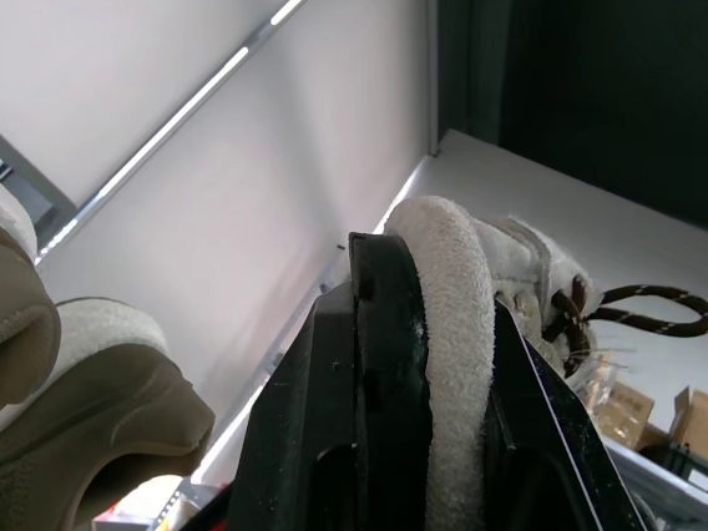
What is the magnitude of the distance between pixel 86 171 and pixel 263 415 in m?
1.148

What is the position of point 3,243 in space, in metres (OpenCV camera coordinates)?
(-0.118, -0.007, 0.163)

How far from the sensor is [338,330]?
73 mm

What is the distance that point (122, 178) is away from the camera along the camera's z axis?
42.99 inches

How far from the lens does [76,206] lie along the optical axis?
3.438 feet

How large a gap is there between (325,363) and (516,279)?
6.2 centimetres

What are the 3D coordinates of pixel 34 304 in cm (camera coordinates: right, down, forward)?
(-9.6, 1.2, 14.6)

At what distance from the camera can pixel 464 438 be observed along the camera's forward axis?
61 mm

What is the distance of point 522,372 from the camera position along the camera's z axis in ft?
0.217

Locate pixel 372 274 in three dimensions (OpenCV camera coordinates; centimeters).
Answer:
(0.3, 0.1, 7.7)

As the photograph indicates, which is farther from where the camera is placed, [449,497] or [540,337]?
[540,337]

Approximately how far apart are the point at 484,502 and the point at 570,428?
0.014 metres

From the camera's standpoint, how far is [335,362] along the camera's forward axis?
66mm

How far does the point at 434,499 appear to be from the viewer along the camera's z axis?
61 mm

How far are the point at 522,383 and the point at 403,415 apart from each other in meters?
0.017

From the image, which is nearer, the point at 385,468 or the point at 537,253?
the point at 385,468

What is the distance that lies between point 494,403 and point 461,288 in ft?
0.053

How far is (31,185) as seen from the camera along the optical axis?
0.959 m

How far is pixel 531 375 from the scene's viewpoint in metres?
0.066

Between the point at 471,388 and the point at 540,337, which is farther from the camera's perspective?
the point at 540,337
